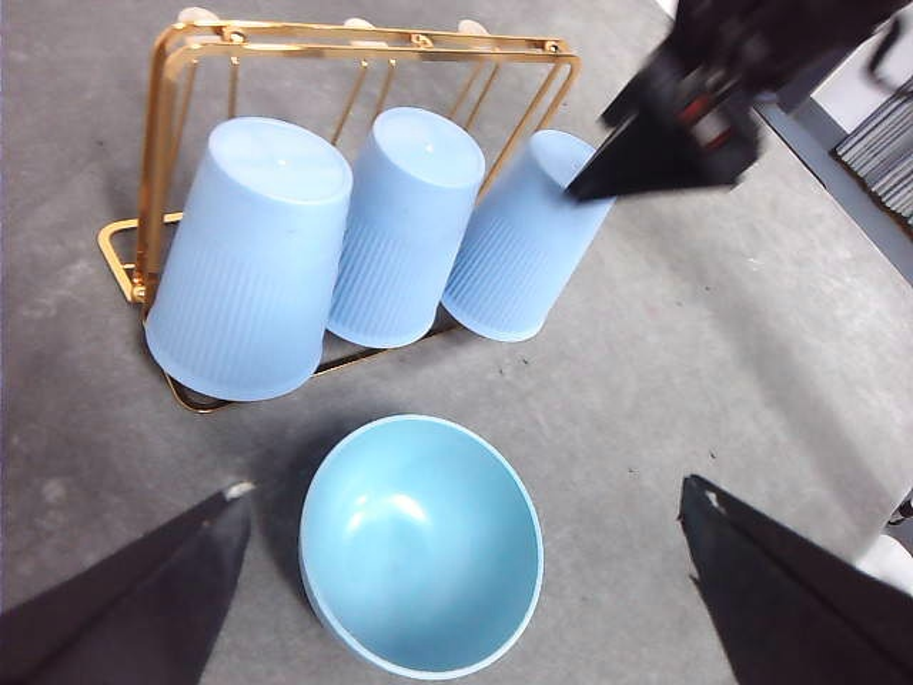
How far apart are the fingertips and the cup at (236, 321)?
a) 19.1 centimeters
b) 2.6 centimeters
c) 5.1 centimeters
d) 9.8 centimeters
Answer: a
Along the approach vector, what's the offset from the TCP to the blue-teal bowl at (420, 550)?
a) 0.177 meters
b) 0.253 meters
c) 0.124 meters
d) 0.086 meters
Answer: a
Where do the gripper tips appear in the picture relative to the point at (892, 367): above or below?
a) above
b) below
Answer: b
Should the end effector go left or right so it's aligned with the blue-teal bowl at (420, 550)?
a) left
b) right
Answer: a
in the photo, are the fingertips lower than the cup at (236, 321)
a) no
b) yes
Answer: b
